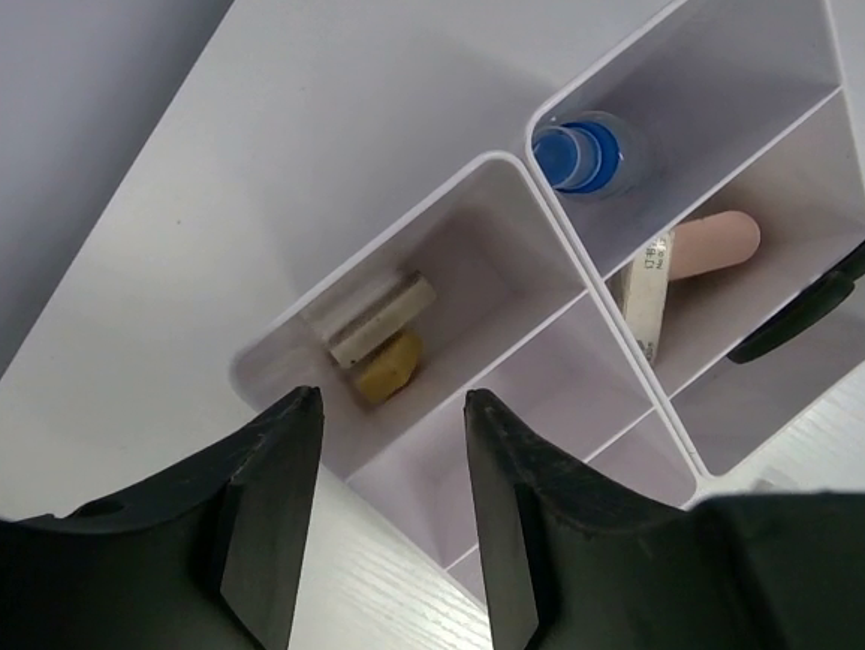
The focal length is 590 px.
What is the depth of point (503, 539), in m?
0.088
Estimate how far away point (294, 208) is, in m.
0.281
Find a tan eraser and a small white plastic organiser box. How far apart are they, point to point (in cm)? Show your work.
Tan eraser: pixel (723, 240), depth ≈ 23.2 cm
Small white plastic organiser box: pixel (729, 80), depth ≈ 19.7 cm
Offset in the image plane ≈ 5.2 cm
Depth offset = 23.2 - 19.7 = 3.5 cm
Straight-line distance = √(offset in the image plane² + depth offset²) = √(5.2² + 3.5²) = 6.3 cm
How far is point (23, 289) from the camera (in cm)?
28.5
